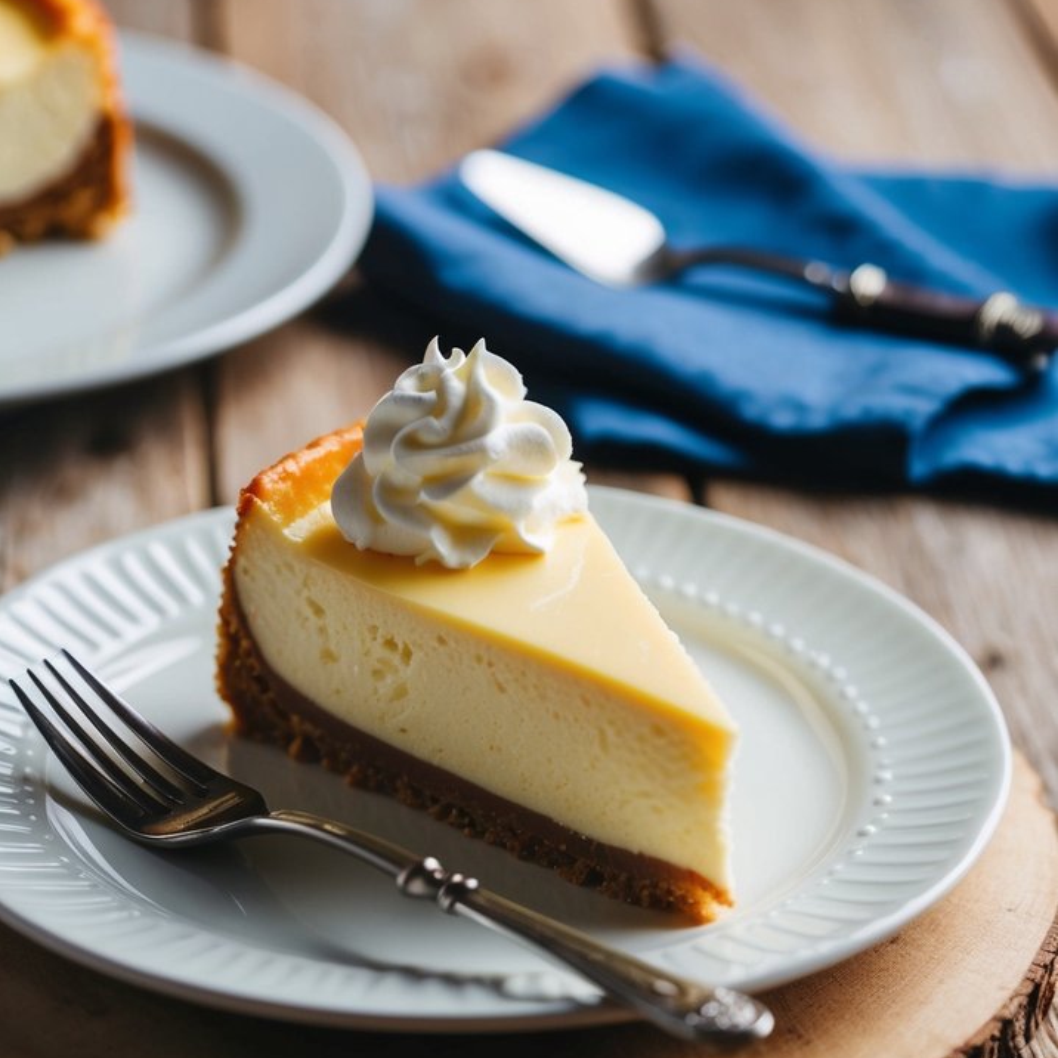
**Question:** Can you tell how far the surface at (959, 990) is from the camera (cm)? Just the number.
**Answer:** 59.0

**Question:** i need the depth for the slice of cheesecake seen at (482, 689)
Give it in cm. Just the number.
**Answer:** 63.0

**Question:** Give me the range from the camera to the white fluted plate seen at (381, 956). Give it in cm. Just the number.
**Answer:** 58.5

